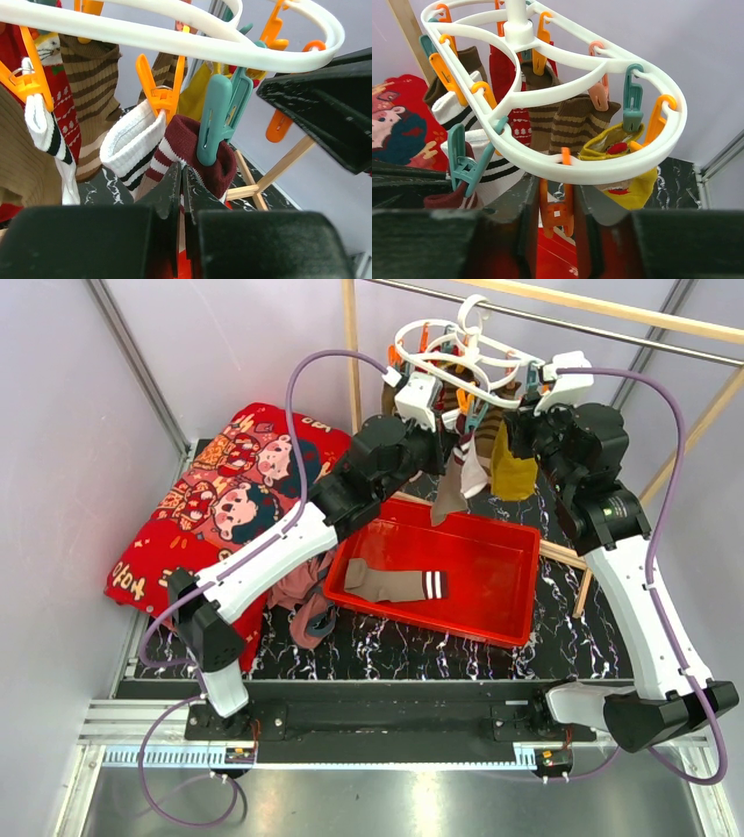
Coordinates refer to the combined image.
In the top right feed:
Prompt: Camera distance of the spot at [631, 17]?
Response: Around 42.9 centimeters.

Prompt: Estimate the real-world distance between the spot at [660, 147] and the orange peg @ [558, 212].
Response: Around 6.4 centimeters.

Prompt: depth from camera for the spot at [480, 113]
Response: Around 13.1 centimeters.

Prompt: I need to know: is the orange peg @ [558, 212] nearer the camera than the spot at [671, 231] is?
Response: Nope.

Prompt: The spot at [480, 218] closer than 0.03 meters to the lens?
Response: Nope.

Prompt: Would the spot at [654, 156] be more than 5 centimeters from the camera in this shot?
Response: Yep.

